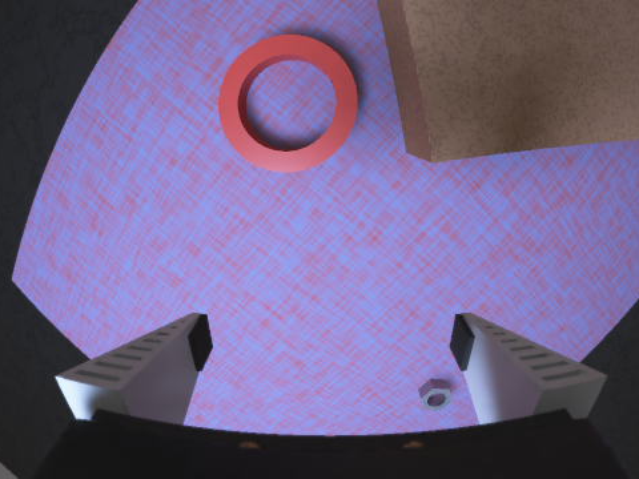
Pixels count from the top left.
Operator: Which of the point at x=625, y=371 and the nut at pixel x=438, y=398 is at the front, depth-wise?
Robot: nut at pixel x=438, y=398
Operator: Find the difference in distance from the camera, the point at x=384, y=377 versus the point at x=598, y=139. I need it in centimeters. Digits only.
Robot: 17.5
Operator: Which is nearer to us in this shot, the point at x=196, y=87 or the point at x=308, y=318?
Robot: point at x=196, y=87
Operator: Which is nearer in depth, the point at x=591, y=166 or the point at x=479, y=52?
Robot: point at x=479, y=52
